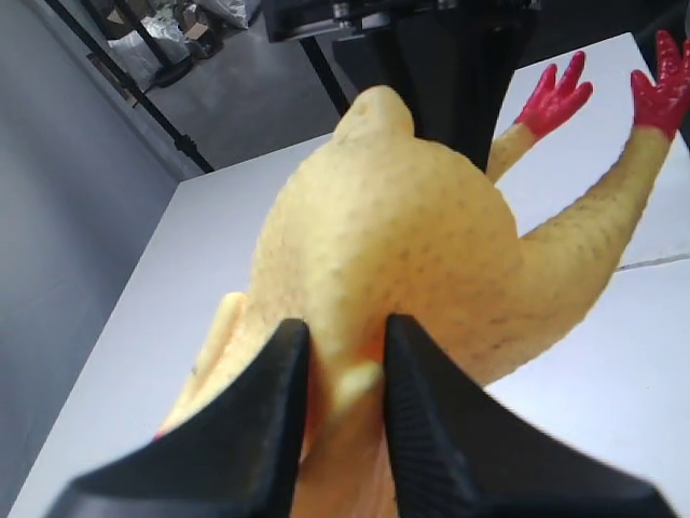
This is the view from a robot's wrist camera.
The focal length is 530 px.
Out of point <464, 127> and point <502, 325>, which one is the farther away? Tell me briefly.
Answer: Point <464, 127> is deeper.
So which is further, point <270, 53> or point <341, 476>? Tell me briefly.
Answer: Farther: point <270, 53>
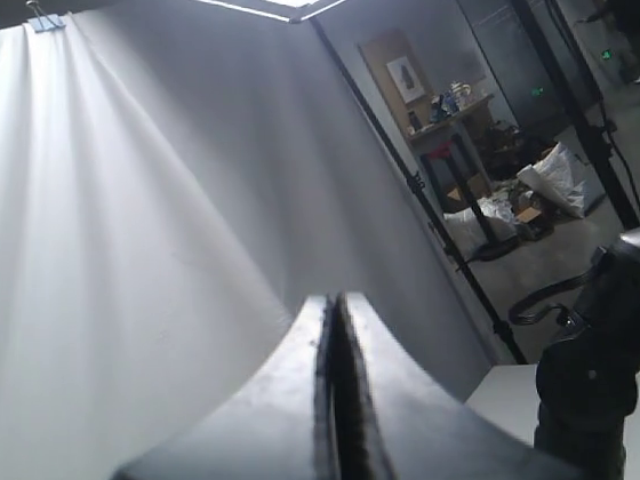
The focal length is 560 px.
Out of point <442, 308> and point <112, 214>, which one is the farther away? Tell me briefly.
Answer: Point <442, 308> is deeper.
So which is further, point <457, 404> or point <96, 346>? Tell me briefly.
Answer: Farther: point <96, 346>
